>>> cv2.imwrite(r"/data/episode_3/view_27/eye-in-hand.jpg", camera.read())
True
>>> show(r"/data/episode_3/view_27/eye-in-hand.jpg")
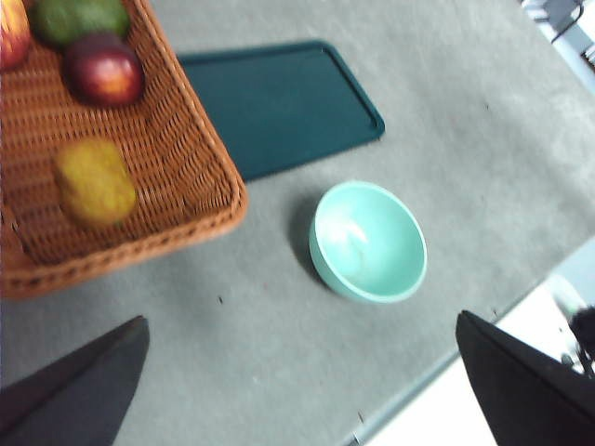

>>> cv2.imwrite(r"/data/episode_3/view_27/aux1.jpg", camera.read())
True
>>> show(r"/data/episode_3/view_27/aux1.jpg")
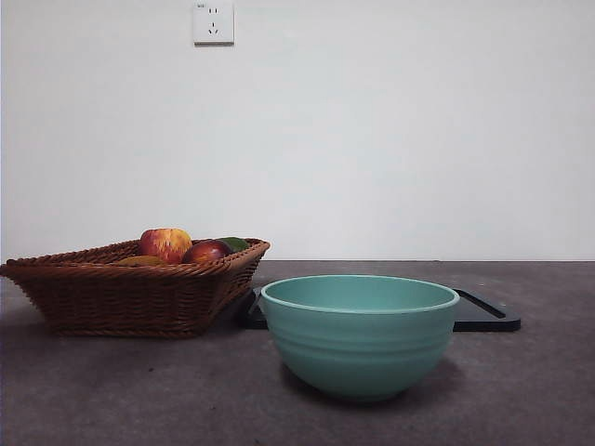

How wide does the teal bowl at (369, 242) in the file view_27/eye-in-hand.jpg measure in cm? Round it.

12

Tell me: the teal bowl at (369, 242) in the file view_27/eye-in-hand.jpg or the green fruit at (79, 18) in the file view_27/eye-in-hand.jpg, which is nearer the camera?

green fruit

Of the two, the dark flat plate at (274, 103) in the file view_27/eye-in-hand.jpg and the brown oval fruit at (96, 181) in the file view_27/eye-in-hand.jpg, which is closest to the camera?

brown oval fruit

